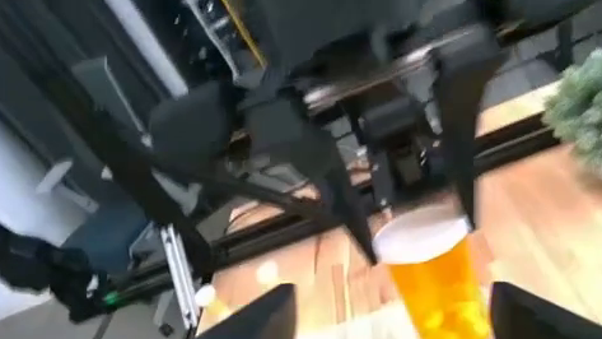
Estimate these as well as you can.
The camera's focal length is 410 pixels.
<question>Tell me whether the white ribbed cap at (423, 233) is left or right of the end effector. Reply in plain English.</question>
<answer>Relative to the gripper, the white ribbed cap at (423, 233) is on the right.</answer>
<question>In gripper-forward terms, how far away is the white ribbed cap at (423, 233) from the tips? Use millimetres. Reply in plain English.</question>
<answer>The fingertips would draw even with the white ribbed cap at (423, 233) after a forward move of 86mm.</answer>
